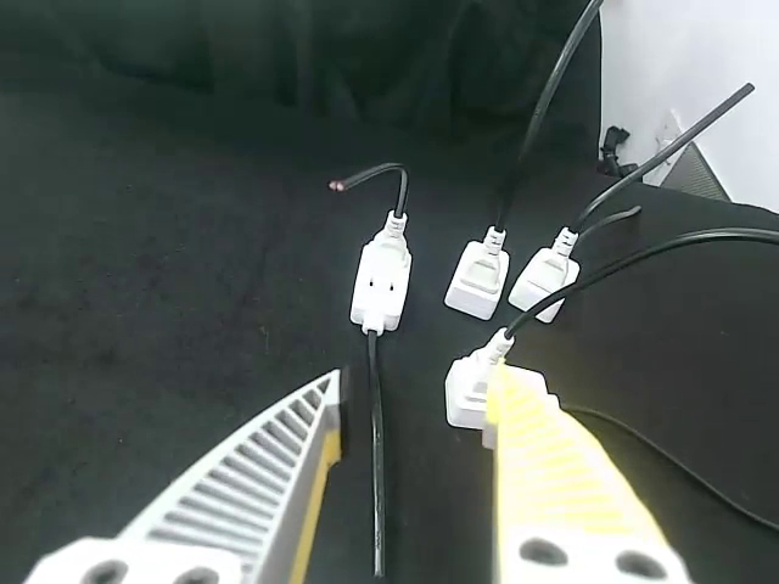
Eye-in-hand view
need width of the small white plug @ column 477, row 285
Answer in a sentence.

I'd put it at 0.027 m.

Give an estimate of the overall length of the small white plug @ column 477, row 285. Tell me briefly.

Approximately 0.051 m.

